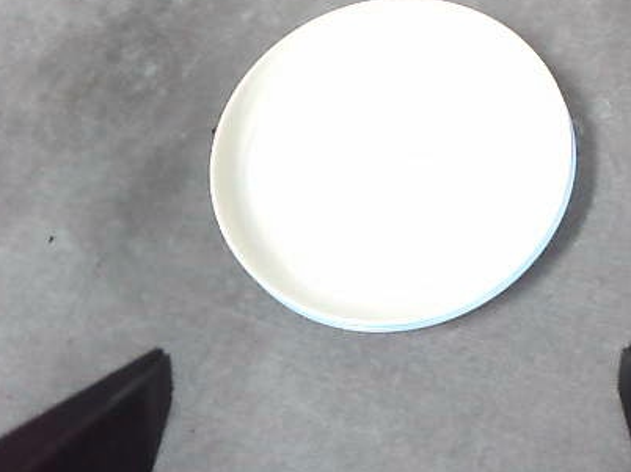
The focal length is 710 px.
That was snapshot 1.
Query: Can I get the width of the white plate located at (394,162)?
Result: 20.3 cm
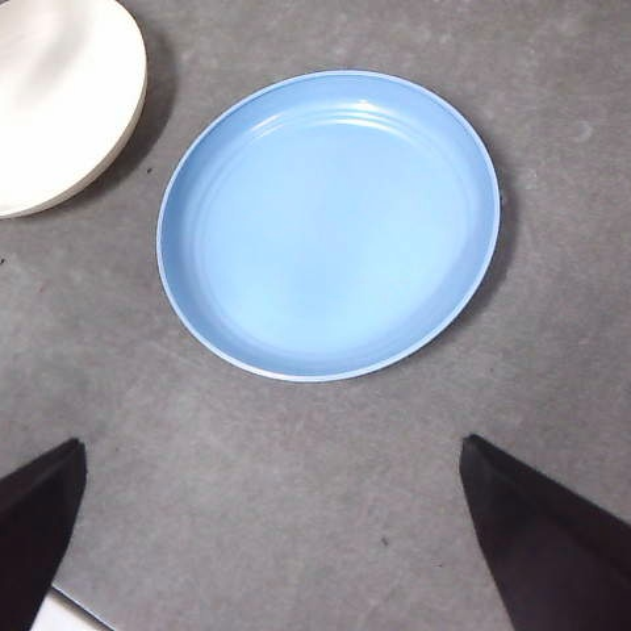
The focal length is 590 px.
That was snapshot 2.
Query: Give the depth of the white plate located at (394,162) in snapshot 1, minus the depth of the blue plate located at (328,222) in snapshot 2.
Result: 5.5 cm
